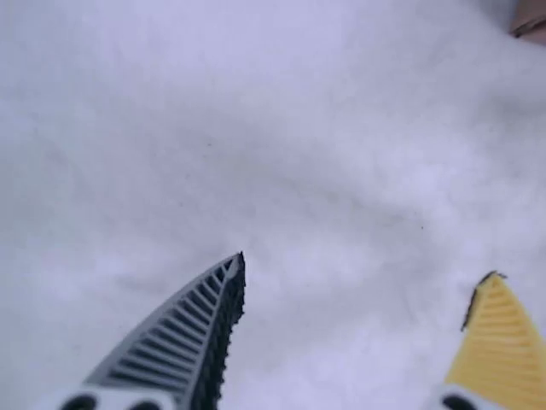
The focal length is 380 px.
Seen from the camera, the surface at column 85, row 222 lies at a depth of 13 cm.
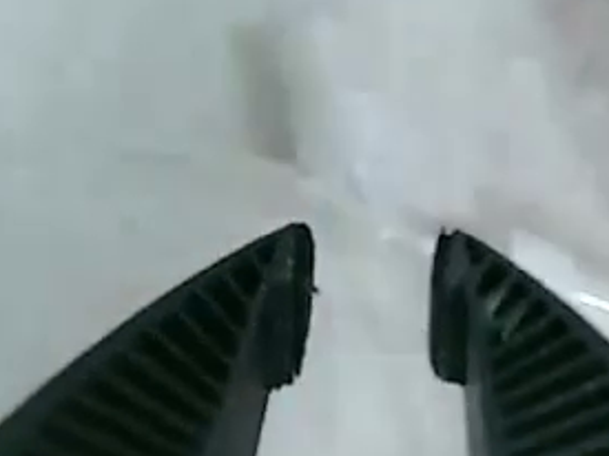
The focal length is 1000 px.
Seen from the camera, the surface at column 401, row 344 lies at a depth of 23 cm.
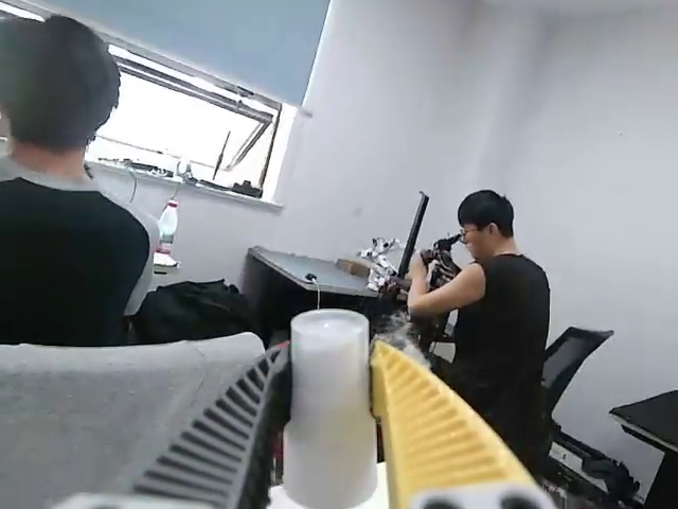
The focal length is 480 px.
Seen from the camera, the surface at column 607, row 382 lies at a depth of 281 cm.
